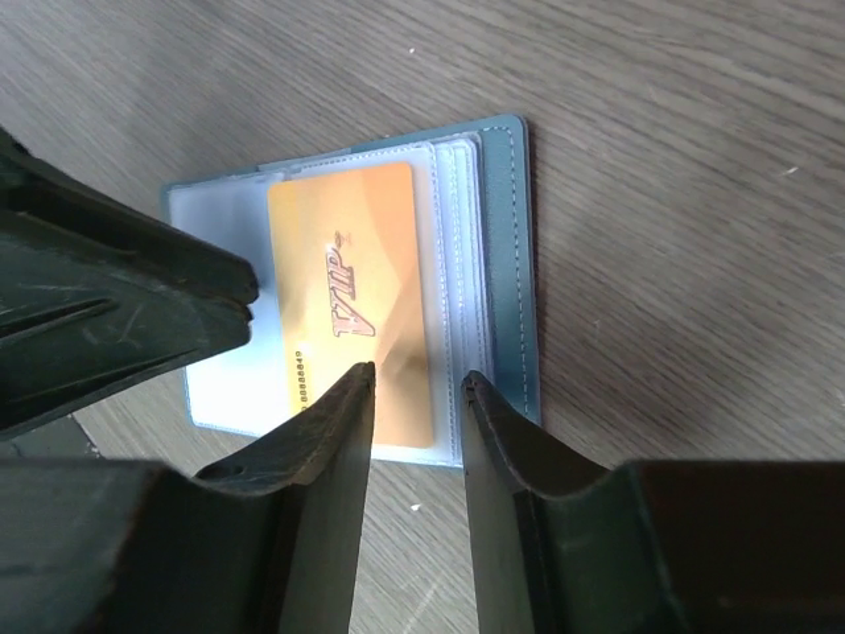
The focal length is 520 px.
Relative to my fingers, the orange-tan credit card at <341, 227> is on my left.
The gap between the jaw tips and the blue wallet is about 6.0 centimeters.
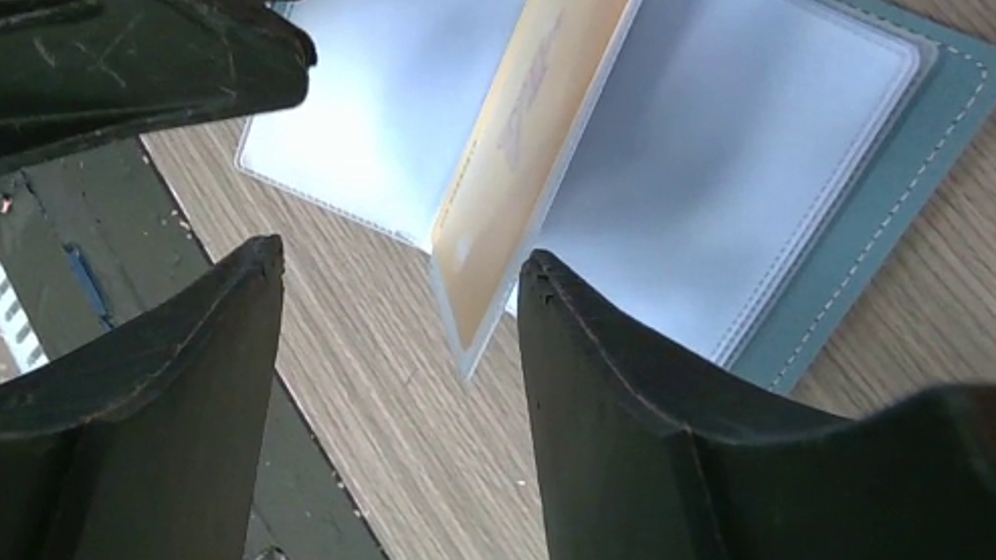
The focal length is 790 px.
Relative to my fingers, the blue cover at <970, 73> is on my right.
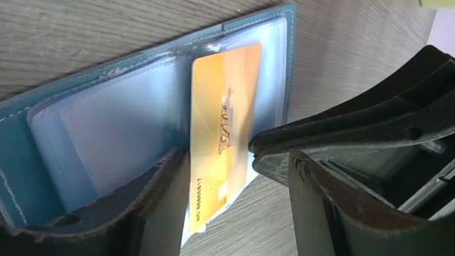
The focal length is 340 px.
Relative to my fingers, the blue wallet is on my left.
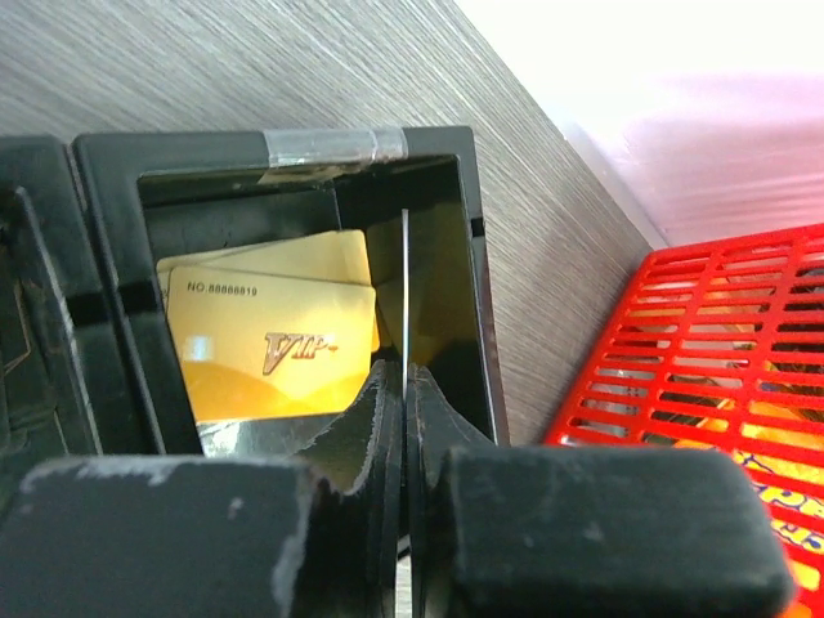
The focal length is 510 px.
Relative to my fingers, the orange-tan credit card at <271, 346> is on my left.
